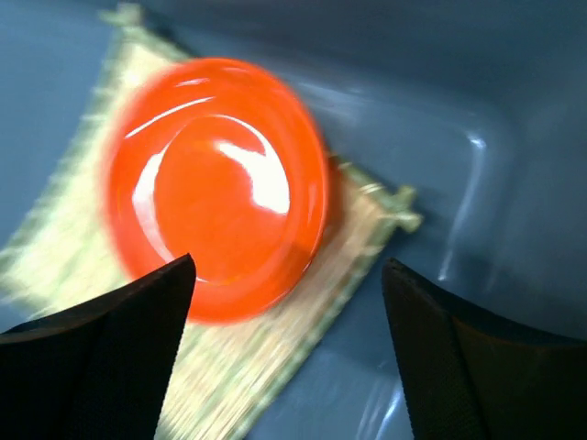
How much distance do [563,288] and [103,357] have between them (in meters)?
0.169

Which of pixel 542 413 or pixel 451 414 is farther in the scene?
pixel 451 414

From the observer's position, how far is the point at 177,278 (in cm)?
13.0

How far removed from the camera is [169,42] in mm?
230

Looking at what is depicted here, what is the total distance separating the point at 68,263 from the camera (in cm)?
26.2

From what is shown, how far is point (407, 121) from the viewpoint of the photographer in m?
0.206

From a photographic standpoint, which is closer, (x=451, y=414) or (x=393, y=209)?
(x=451, y=414)

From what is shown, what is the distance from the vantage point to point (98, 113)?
0.255 meters

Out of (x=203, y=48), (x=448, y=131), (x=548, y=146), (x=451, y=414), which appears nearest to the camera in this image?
(x=451, y=414)

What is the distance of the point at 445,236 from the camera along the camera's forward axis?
203 mm

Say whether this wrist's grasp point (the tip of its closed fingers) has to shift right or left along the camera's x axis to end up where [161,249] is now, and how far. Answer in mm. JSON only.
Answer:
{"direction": "left", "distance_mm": 80}

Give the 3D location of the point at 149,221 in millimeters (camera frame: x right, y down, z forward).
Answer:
(-94, 2, 220)

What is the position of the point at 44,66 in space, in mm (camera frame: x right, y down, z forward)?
(-194, -114, 268)

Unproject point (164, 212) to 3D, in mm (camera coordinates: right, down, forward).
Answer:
(-83, -3, 219)

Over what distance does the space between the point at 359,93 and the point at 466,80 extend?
0.197ft

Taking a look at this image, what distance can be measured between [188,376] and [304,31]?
0.738ft

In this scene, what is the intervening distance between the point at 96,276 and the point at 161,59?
15.8 cm

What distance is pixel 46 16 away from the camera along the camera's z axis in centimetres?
26.5

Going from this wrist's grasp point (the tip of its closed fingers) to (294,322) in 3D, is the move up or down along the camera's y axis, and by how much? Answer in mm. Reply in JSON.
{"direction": "down", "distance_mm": 45}

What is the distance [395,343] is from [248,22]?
7.04 inches

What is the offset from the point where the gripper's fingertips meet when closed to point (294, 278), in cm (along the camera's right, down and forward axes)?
(0.2, 1.3, 4.2)

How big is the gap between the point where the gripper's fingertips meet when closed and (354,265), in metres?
0.069

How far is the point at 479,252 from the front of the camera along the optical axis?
0.198 meters

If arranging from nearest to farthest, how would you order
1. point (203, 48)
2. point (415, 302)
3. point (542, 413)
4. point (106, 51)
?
point (542, 413) < point (415, 302) < point (203, 48) < point (106, 51)

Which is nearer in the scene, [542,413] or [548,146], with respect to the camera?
[542,413]

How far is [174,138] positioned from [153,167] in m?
0.022

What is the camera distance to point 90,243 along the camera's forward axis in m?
0.258
